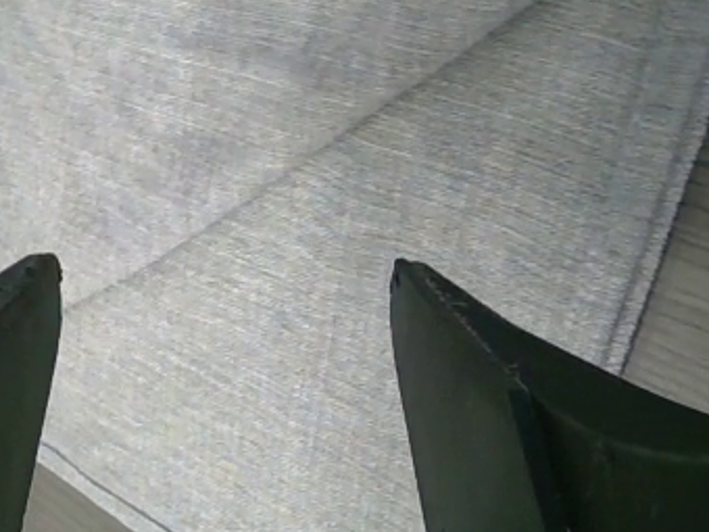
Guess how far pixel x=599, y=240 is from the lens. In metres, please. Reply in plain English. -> Pixel x=599, y=240 appears at a camera distance of 0.177 m.
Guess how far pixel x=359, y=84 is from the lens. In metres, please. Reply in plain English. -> Pixel x=359, y=84 appears at a camera distance of 0.188 m.
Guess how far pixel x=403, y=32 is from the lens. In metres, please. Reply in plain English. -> Pixel x=403, y=32 appears at a camera distance of 0.178 m.
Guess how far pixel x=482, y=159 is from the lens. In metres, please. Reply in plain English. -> Pixel x=482, y=159 appears at a camera distance of 0.183 m.
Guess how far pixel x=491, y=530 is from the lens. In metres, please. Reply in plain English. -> Pixel x=491, y=530 appears at a camera distance of 0.097 m.
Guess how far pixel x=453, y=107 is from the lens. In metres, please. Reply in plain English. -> Pixel x=453, y=107 appears at a camera distance of 0.181 m.
